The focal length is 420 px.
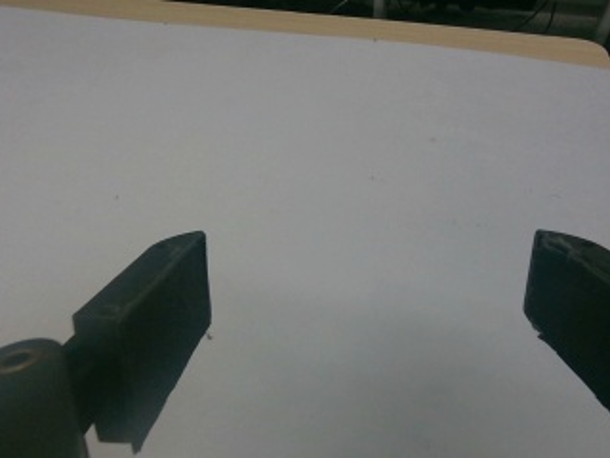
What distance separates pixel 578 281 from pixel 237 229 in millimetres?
174

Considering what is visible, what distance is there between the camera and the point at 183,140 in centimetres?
28.6

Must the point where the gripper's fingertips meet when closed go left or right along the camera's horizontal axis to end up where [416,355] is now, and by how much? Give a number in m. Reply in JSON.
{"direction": "right", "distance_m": 0.031}

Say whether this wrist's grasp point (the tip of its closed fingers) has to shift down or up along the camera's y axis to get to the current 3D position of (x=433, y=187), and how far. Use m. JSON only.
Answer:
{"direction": "up", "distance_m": 0.030}

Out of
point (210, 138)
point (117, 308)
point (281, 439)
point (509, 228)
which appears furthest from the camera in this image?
point (210, 138)

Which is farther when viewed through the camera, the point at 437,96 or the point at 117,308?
the point at 437,96

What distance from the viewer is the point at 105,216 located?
0.794ft

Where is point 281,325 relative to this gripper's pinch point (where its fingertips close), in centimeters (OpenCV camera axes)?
(-2.6, 3.6, 7.4)

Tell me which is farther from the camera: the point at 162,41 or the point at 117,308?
the point at 162,41

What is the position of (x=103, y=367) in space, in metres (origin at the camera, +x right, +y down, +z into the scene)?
(-0.031, 0.021, 0.065)

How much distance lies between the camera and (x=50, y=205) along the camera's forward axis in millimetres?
253

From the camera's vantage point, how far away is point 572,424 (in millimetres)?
147

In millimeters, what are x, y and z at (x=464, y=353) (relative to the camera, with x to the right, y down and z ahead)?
(67, 52, 169)

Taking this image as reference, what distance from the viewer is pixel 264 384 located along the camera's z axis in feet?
0.553

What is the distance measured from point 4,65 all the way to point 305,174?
329mm

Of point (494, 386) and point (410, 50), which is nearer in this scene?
point (494, 386)

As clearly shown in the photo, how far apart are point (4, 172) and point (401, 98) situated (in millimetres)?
272

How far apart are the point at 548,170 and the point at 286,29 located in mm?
280

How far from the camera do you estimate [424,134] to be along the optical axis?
27.1cm

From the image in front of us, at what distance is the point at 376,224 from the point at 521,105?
0.515 ft

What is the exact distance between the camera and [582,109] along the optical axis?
0.278m

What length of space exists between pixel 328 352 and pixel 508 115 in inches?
8.37

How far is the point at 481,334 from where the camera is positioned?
174mm

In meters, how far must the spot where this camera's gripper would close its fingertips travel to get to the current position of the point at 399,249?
0.103

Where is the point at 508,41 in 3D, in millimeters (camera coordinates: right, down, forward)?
(192, -177, 377)

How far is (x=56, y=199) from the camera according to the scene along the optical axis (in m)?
0.256

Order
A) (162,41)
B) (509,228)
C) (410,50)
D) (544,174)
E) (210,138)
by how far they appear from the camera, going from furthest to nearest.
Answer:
(162,41), (410,50), (210,138), (544,174), (509,228)
